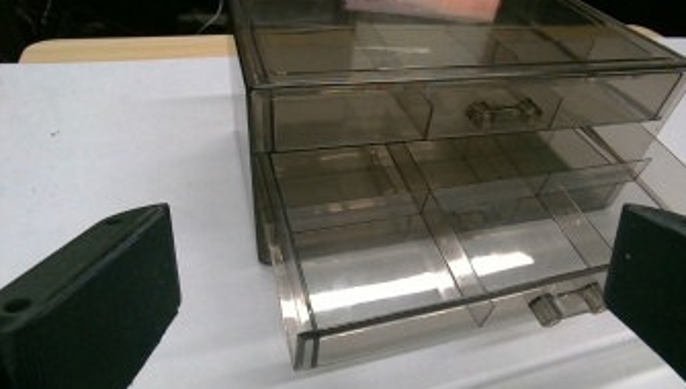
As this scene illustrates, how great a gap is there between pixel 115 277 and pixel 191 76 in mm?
357

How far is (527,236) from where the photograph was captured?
10.37 inches

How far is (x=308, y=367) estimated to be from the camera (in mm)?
162

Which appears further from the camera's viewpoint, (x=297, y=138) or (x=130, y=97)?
(x=130, y=97)

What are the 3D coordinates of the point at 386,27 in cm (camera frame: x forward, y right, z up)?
(27.9, 2.7, 10.3)

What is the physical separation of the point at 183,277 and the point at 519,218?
0.19 metres

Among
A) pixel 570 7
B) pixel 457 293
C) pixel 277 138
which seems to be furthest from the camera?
pixel 570 7

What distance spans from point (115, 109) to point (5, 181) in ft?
0.31

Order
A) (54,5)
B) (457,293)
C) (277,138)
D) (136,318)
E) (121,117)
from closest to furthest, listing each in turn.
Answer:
(136,318) < (277,138) < (457,293) < (121,117) < (54,5)

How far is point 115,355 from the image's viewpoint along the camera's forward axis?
0.236ft

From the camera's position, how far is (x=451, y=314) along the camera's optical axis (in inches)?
6.44

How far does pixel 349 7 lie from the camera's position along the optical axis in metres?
0.28

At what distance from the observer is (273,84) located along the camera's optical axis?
17.7cm

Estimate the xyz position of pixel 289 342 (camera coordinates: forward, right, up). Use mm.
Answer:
(161, -19, -54)

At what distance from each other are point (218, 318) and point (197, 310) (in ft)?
0.04

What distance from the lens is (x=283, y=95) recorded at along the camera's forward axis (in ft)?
0.59

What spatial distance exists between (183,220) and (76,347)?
208mm

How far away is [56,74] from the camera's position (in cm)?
38.2

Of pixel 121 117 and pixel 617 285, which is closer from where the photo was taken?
pixel 617 285

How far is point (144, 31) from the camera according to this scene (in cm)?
174.8

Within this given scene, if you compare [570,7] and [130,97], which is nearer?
[570,7]

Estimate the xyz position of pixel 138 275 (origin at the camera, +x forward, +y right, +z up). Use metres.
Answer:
(0.077, -0.035, -0.014)

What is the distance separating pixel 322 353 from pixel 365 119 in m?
0.10
